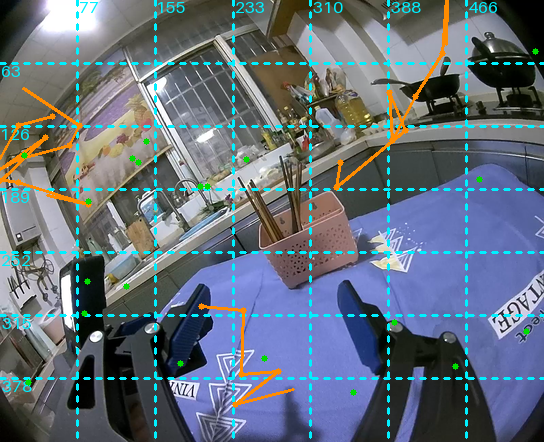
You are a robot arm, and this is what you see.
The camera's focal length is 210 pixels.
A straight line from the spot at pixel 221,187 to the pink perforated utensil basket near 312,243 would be forty-four inches long.
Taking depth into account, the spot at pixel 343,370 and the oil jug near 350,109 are forty-eight inches apart.
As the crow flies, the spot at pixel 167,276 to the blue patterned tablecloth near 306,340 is thirty-three inches.
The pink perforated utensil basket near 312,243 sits fourteen inches from the camera.
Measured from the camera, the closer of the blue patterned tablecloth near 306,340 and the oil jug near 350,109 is the blue patterned tablecloth.
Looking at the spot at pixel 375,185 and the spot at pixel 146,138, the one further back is the spot at pixel 146,138.
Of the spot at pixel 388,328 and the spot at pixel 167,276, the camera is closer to the spot at pixel 388,328.
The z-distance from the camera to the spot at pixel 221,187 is fifty-three inches.
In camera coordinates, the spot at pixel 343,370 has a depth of eight inches.
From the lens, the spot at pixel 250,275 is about twenty-one inches away.
